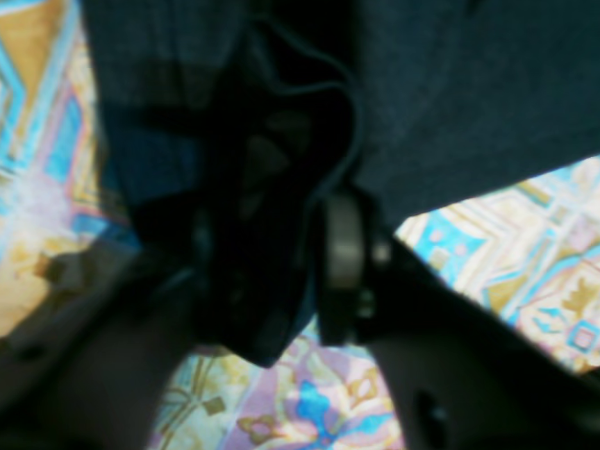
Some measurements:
Which is closer: the spot at pixel x=590, y=246, the t-shirt at pixel x=530, y=69? Answer in a sentence. -> Between the t-shirt at pixel x=530, y=69 and the spot at pixel x=590, y=246, the nearer to the camera turns out to be the t-shirt at pixel x=530, y=69.
Verify: the spot at pixel x=484, y=10 has smaller depth from the camera than the spot at pixel x=349, y=353. -> yes
The spot at pixel x=248, y=31 vs the spot at pixel x=580, y=182, which is nearer the lens? Answer in a sentence. -> Of the spot at pixel x=580, y=182 and the spot at pixel x=248, y=31, the one nearer the lens is the spot at pixel x=248, y=31.
camera to the spot at pixel x=236, y=64 distance pls
Answer in a sentence. -> Judging by eye, the spot at pixel x=236, y=64 is 3.8 inches from the camera.
Are the camera and the spot at pixel x=49, y=199 separated by more than 3 inches? -> yes
Distance, the t-shirt at pixel x=530, y=69 to the spot at pixel x=484, y=10? Answer in a sentence. -> Taking depth into account, the t-shirt at pixel x=530, y=69 and the spot at pixel x=484, y=10 are 0.9 inches apart.
distance the spot at pixel x=236, y=64 and the spot at pixel x=349, y=353
Answer in a sentence. -> The distance of the spot at pixel x=236, y=64 from the spot at pixel x=349, y=353 is about 4.3 inches.
